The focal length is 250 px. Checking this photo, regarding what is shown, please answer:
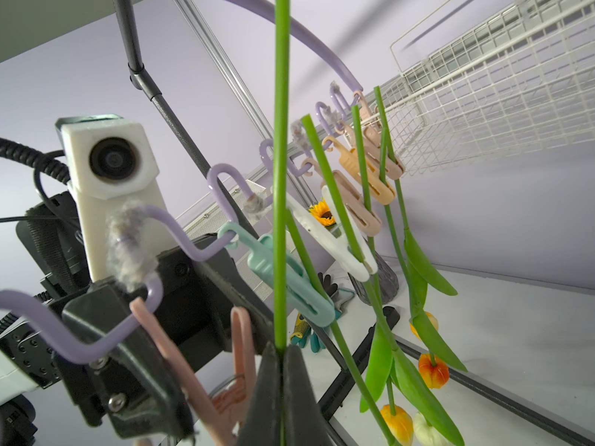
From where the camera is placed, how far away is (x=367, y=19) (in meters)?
0.392

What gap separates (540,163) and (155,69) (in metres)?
0.844

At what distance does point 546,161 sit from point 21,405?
2.516 ft

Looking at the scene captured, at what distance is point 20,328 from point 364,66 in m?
0.545

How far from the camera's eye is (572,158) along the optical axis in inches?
13.51

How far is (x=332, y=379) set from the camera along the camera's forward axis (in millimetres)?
533

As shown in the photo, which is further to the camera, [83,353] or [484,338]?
[484,338]

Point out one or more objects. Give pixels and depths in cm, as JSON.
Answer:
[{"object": "pink clothespin", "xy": [242, 347], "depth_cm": 10.6}, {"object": "upright green stem", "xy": [280, 193], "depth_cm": 8.0}]

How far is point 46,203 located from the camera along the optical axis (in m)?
0.159

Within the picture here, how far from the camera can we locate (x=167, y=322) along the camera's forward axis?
0.140m

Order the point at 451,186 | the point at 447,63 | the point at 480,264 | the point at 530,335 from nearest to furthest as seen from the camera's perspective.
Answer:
the point at 447,63 < the point at 530,335 < the point at 451,186 < the point at 480,264

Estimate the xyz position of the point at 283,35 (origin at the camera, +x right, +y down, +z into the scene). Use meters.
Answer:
(-0.004, -0.052, 0.074)

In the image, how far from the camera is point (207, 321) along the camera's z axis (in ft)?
0.511

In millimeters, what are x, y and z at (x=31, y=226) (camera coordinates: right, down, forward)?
(-185, 2, 160)

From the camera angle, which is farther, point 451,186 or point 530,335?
point 451,186

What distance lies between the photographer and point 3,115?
51.3cm

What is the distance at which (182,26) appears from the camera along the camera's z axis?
0.684m

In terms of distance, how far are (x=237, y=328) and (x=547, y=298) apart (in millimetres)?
537
